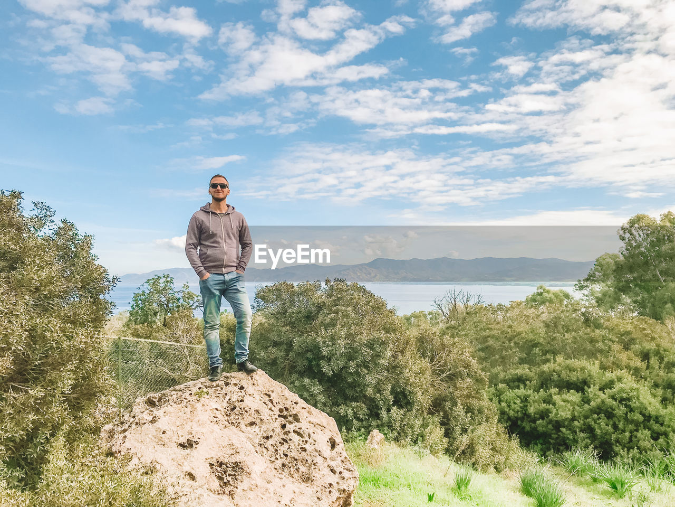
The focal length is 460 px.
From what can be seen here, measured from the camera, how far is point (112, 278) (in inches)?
328

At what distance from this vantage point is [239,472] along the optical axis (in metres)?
5.14

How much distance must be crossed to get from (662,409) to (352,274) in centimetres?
1325

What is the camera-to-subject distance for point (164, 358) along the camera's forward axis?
41.8 feet

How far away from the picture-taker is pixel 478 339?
1074 inches

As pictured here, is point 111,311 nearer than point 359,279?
Yes

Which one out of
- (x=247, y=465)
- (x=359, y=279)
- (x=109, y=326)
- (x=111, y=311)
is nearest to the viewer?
(x=247, y=465)

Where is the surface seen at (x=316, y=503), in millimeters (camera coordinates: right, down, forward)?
(-244, 2852, 5301)

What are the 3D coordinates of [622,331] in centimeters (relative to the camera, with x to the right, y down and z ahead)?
(1451, 396, 2362)

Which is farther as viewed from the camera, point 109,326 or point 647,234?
point 647,234

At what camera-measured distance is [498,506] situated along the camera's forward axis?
8.16m

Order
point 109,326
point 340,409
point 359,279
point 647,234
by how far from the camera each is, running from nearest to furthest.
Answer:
1. point 109,326
2. point 340,409
3. point 359,279
4. point 647,234

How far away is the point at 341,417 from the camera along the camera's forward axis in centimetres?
1517

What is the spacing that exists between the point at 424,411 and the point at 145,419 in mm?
12389

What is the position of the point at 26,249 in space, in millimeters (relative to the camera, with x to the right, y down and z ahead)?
(-4692, -68, 6992)

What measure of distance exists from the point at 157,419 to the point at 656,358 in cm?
2373

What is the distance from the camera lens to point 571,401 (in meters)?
19.6

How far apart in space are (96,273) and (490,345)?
23130 millimetres

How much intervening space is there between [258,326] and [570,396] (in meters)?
13.5

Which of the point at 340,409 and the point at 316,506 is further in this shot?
the point at 340,409

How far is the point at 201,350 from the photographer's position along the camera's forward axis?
613 inches

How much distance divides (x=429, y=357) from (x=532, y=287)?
98.5ft

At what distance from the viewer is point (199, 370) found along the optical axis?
14.6 m
